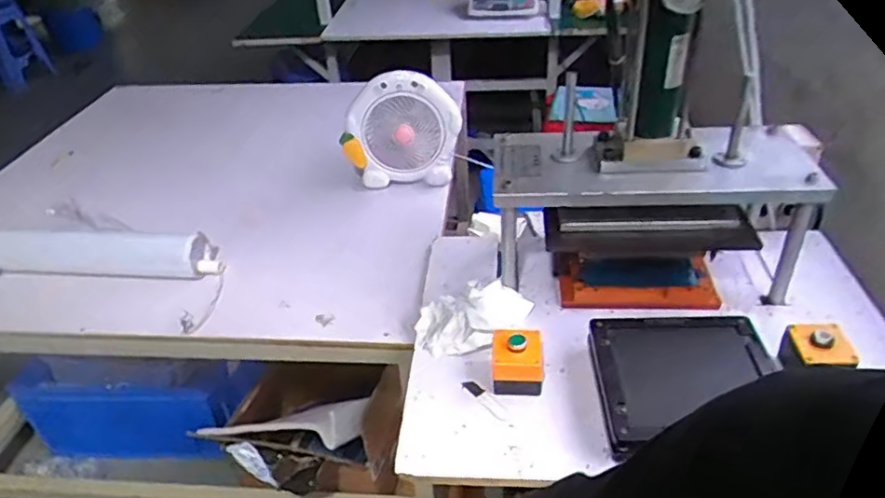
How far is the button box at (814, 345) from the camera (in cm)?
92.6
